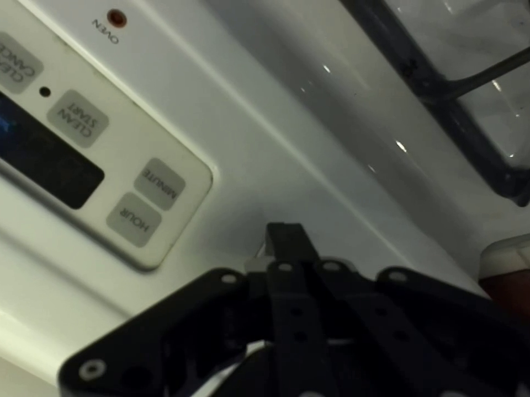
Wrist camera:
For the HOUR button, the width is two centimetres.
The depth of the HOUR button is sixteen centimetres.
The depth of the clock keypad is seventeen centimetres.
